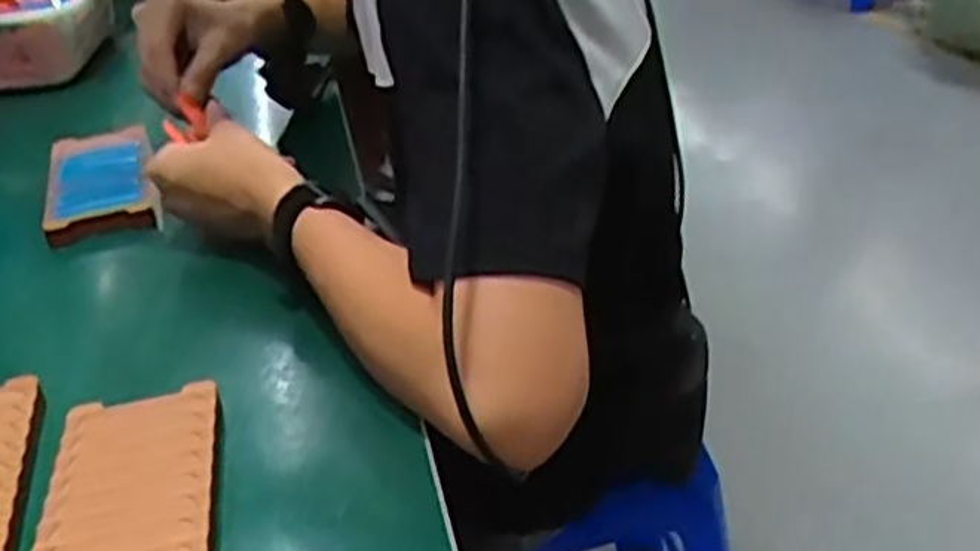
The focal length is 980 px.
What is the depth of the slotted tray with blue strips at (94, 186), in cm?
77.2
